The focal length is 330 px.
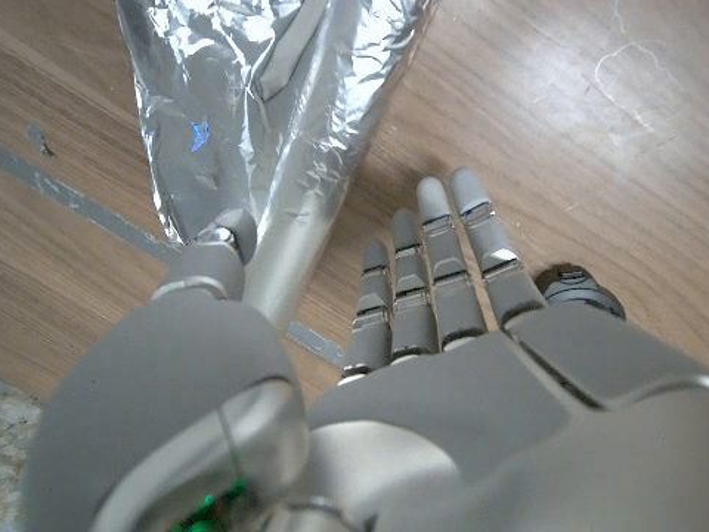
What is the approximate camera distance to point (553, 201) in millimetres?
194

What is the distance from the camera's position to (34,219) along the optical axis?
10.44 inches

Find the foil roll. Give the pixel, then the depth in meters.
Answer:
[305,222], 0.187 meters

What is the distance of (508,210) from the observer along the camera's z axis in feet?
0.66

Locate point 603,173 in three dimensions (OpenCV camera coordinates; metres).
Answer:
(0.141, -0.048, 0.183)

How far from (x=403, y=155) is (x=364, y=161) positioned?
2.4cm

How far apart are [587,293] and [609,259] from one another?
28mm

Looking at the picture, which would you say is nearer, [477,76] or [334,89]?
[334,89]

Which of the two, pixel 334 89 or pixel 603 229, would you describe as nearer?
pixel 334 89

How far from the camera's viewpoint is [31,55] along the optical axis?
0.21 metres

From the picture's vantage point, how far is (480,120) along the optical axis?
0.18 meters

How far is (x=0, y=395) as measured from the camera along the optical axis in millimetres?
357

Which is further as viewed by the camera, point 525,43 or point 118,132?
point 118,132

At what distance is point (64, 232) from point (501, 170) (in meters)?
0.32

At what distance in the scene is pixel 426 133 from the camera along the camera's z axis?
0.625ft

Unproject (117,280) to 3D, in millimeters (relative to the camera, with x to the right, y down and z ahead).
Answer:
(-196, 11, 277)

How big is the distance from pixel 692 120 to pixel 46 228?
16.91 inches

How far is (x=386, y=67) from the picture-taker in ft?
0.49
